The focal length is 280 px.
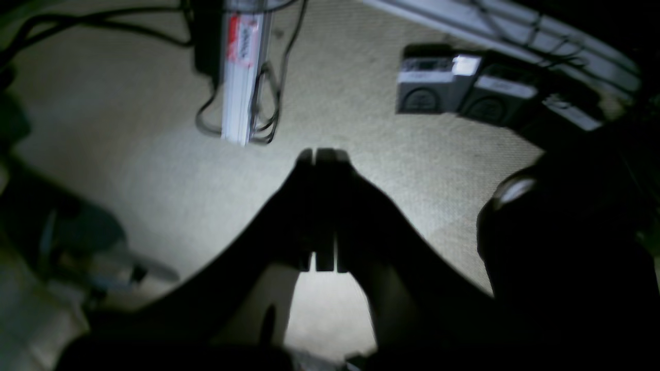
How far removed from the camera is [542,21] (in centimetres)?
41.2

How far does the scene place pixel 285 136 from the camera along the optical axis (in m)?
0.70

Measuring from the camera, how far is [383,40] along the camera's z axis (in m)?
0.53

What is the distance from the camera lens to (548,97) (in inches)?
19.37

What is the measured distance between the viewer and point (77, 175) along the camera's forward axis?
962mm

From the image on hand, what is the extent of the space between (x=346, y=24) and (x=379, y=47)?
7.3cm

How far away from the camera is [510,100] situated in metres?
0.51

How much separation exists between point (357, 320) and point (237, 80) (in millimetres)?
1032

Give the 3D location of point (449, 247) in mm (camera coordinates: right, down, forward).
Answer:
(341, 175, 806)

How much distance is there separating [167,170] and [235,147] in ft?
0.91

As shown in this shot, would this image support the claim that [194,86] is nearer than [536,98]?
No

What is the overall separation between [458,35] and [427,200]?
0.38m

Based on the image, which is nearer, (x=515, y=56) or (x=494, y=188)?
(x=515, y=56)

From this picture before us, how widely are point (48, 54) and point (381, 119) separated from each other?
85.4 centimetres

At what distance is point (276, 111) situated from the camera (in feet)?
2.18

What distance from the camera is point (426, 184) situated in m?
0.70

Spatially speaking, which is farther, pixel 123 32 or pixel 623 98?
pixel 123 32

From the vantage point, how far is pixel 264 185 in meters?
0.81

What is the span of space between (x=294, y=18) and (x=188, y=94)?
1.087ft

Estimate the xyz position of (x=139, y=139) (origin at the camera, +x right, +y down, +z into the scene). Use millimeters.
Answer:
(-550, -134, 811)

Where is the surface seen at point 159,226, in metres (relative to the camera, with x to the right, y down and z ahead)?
(-0.635, 0.153, 1.046)
